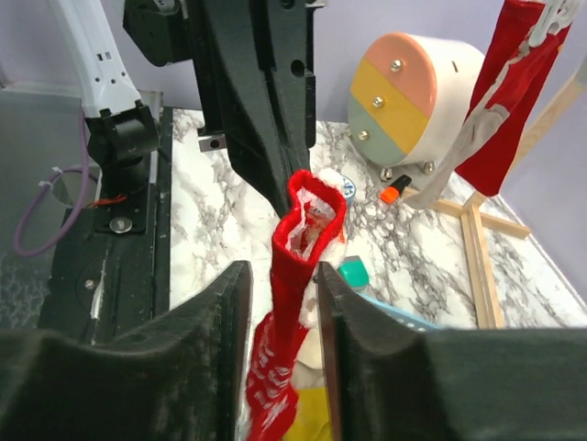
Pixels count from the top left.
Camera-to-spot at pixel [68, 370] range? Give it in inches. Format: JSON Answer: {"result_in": 1.4}
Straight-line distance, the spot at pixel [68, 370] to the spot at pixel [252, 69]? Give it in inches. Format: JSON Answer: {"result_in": 6.8}
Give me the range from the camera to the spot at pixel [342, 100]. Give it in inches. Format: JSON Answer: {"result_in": 34.7}
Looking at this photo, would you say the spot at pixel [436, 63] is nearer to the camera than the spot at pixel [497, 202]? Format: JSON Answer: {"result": true}
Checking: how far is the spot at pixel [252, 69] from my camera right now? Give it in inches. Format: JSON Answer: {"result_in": 7.1}
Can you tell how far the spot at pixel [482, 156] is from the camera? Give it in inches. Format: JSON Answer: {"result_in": 19.2}
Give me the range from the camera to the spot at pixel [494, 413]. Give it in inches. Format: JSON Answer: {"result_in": 1.1}
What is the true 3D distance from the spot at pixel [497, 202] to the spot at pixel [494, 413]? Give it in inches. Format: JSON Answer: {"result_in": 35.2}
